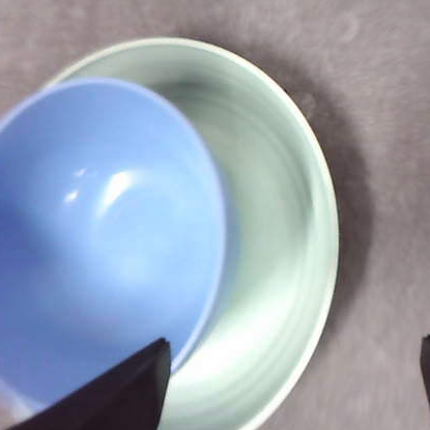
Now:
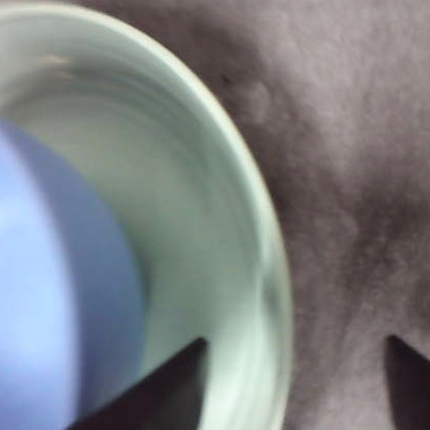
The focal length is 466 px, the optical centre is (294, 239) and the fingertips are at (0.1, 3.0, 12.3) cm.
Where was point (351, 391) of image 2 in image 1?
[371, 293]
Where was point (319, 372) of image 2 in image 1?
[349, 282]
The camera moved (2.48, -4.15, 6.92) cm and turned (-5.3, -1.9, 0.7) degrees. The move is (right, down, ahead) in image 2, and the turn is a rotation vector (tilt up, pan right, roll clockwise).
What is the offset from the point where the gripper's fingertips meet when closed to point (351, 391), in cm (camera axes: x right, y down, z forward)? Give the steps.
Same point in image 1: (371, 293)
Lens distortion: small
Corrected for the turn = (371, 293) rotated by (5.3, 1.9, -0.7) degrees = (387, 249)
Parallax in y = 249 − 391 = -142 px
Pixels from centre = 249 − 239 = 10 px
Depth = (focal length × move down − pixels from centre × move ahead) / parallax = (466 × (-4.15) − 10 × 6.92) / (-142) = (-1933.9 − 69.2) / (-142) = -2003.1 / (-142) = 14.1 cm
Right of the camera = (x − centre x) × depth / focal length = (351 − 294) × 14.1 / 466 = 1.7 cm
Down from the camera = (y − centre y) × depth / focal length = (391 − 239) × 14.1 / 466 = 4.6 cm
From the fingertips = (right, down, depth) − fingertips = (1.7, 4.6, 14.1) − (0.1, 3.0, 12.3) = (1.6, 1.6, 1.8) cm
Between the fingers? no
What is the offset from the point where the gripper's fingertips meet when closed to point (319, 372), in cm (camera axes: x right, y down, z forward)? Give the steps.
Same point in image 1: (349, 282)
Lens distortion: small
Corrected for the turn = (349, 282) rotated by (5.3, 1.9, -0.7) degrees = (365, 238)
Parallax in y = 238 − 372 = -134 px
Pixels from centre = 238 − 239 = -1 px
Depth = (focal length × move down − pixels from centre × move ahead) / parallax = (466 × (-4.15) − (-1) × 6.92) / (-134) = (-1933.9 − (-6.92)) / (-134) = -1926.98 / (-134) = 14.4 cm
Right of the camera = (x − centre x) × depth / focal length = (319 − 294) × 14.4 / 466 = 0.8 cm
Down from the camera = (y − centre y) × depth / focal length = (372 − 239) × 14.4 / 466 = 4.1 cm
From the fingertips = (right, down, depth) − fingertips = (0.8, 4.1, 14.4) − (0.1, 3.0, 12.3) = (0.7, 1.1, 2.1) cm
Between the fingers? maybe
